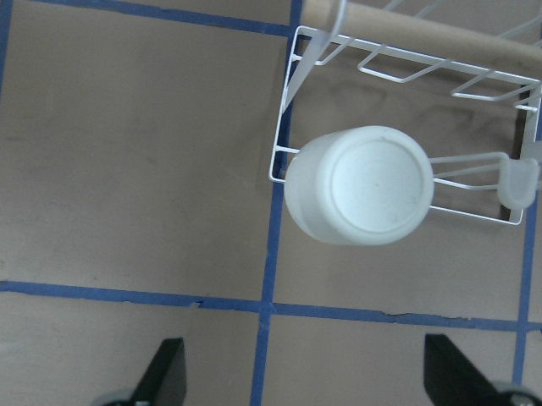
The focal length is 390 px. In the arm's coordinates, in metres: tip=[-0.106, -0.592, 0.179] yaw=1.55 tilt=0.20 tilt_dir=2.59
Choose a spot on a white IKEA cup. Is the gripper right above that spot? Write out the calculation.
White IKEA cup: pixel (359, 196)
Spot straight below the gripper: (266, 283)
Gap right in the picture ~ 0.032 m
Gap up in the picture ~ 0.061 m
Picture right, in the arm's axes = (cos(yaw), sin(yaw)) = (cos(1.55), sin(1.55)) = (0.021, 1.000)
Picture up, in the arm's axes = (-sin(yaw), cos(yaw)) = (-1.000, 0.021)
Move = gap right * picture right + gap up * picture up = 0.032 * (0.021, 1.000) + 0.061 * (-1.000, 0.021) = (-0.060, 0.033) m
Target = tip + move = (-0.106, -0.592) + (-0.060, 0.033) = (-0.166, -0.559) m
Distance to move = sqrt((-0.060)**2 + 0.033**2) = 0.068 m
Lined up (within 0.02 m)? 0.068 >= 0.02, so no
